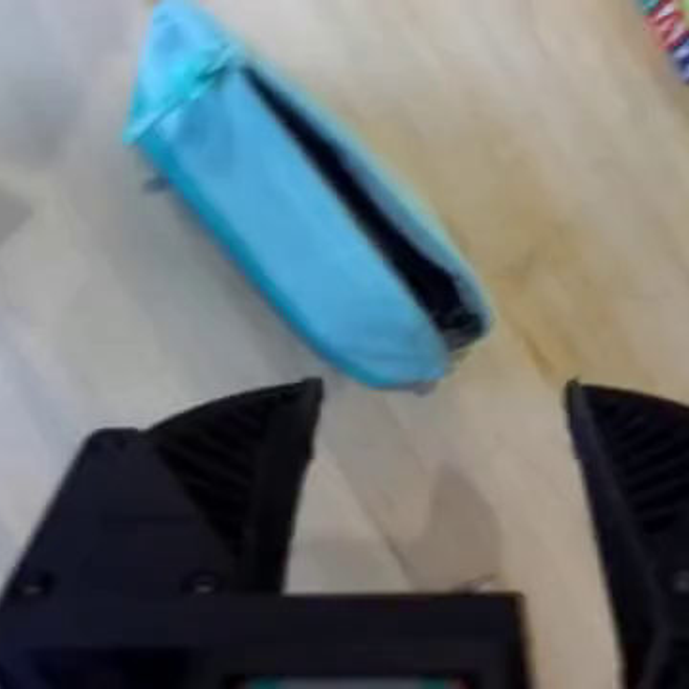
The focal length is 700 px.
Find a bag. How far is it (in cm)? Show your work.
Location: (345, 255)
Endpoints: (144, 54), (450, 360)
Size in the image = sqrt((450 - 144)^2 + (360 - 54)^2) = 433 px
Real size ≈ 22.4 cm
Depth = focal length * real size / size in the image = 700 * 22.4 / 433 = 36.2 cm
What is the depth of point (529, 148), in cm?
46.7
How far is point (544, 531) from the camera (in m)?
0.420
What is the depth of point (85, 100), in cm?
38.5
